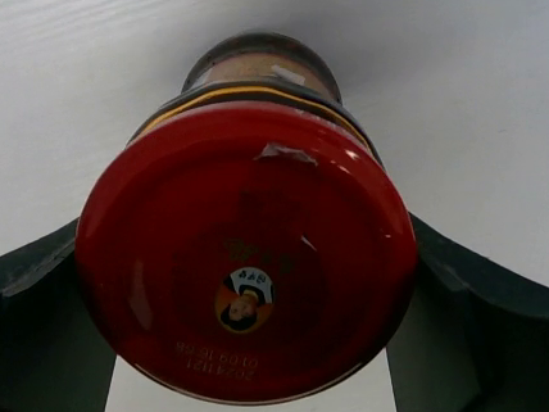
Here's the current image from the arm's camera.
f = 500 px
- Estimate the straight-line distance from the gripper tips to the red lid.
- 5.6 cm
